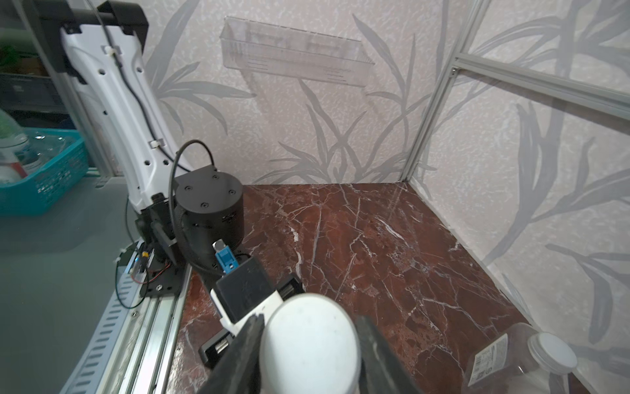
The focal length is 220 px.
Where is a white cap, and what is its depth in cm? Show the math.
Pixel: (550, 350)
Edges: (539, 364), (564, 342)
Apparent size = √((564 - 539)² + (364 - 342)²) = 33 px
True size ≈ 4.3 cm
Distance = focal length × true size / apparent size = 220 × 4.3 / 33 = 28.7 cm
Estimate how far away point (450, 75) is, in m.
0.67
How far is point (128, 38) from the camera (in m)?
0.26
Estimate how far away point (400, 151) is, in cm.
83.2
